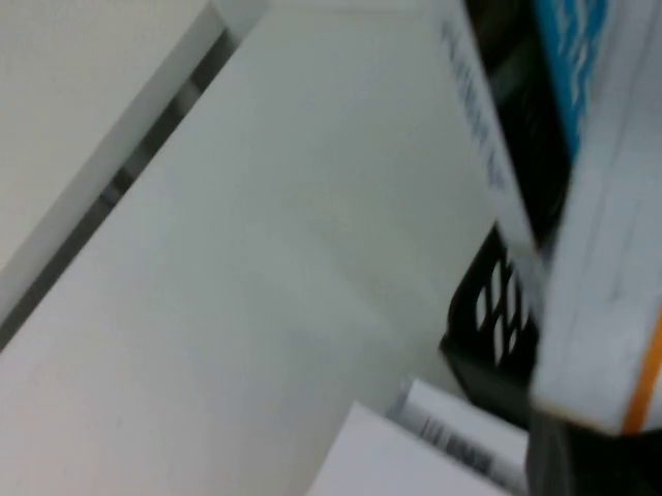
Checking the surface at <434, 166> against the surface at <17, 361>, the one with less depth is the surface at <434, 166>.
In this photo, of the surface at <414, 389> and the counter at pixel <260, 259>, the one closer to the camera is the surface at <414, 389>.
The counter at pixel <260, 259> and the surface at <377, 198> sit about 0.092 meters from each other.
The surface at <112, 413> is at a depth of 0.422 meters.
